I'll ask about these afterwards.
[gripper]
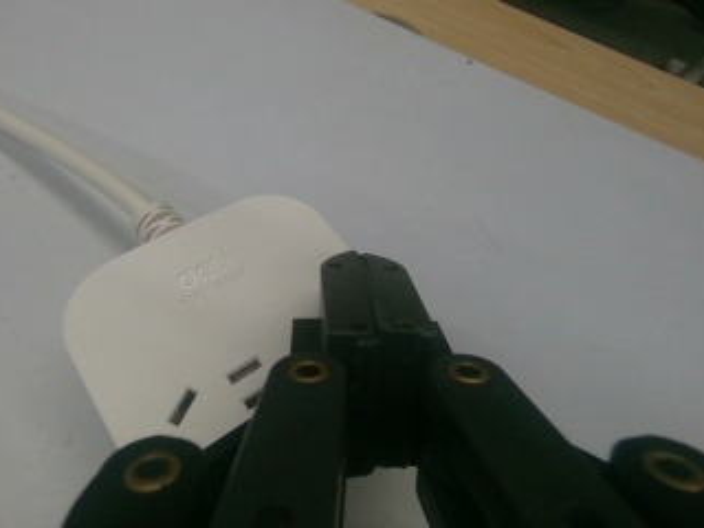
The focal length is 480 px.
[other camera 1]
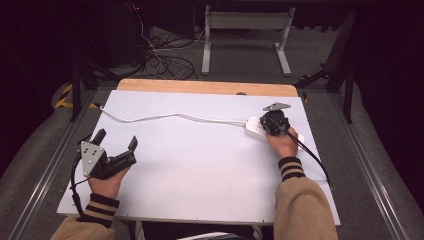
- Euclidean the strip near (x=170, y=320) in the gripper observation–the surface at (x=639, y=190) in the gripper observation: 19.9 centimetres
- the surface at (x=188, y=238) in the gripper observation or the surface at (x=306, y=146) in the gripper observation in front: The surface at (x=188, y=238) in the gripper observation
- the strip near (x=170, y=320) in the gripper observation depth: 8.9 centimetres
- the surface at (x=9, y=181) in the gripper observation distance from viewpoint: 14.3 centimetres
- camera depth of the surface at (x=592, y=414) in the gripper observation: 15.1 centimetres
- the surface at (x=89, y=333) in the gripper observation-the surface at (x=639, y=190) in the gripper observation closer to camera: The surface at (x=89, y=333) in the gripper observation
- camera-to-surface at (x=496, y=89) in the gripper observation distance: 22.6 centimetres
